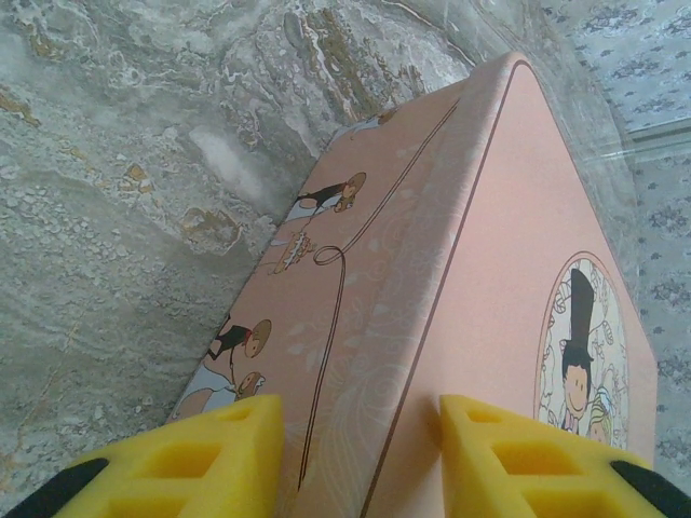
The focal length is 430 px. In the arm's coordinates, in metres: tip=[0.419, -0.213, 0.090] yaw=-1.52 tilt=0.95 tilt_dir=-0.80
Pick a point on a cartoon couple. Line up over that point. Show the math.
Cartoon couple: at (212, 389)
Spot straight below the gripper: (356, 418)
Gap right in the image: about -0.006 m
Gap up in the image: about 0.000 m
Image right, in the arm's axes = (cos(yaw), sin(yaw)) = (cos(-1.52), sin(-1.52)) = (0.051, -0.999)
Image up, in the arm's axes = (-sin(yaw), cos(yaw)) = (0.999, 0.051)
Move = gap right * image right + gap up * image up = -0.006 * (0.051, -0.999) + 0.000 * (0.999, 0.051) = (0.000, 0.006) m
Goal = tip + move = (0.419, -0.213) + (0.000, 0.006) = (0.419, -0.207) m
Distance to move = sqrt(0.000^2 + 0.006^2) = 0.006 m
Lined up to begin with (within 0.02 m)? 0.006 < 0.02, so yes
